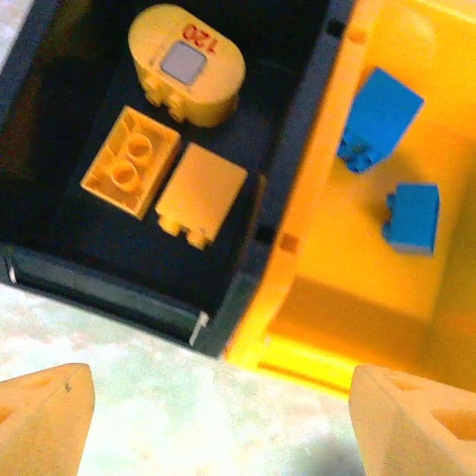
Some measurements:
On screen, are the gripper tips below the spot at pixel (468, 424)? No.
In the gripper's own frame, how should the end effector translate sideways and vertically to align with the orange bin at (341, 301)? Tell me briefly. You'd move 2.6 inches to the right and 2.6 inches down.
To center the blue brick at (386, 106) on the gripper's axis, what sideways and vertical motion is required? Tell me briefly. Approximately 3.3 inches to the right and 1.3 inches up.
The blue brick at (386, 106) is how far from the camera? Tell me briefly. It's about 7.8 inches away.
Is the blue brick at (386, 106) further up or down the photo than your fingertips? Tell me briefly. The blue brick at (386, 106) is further up in the photo.
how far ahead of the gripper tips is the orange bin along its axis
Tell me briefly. 4.2 inches or so.
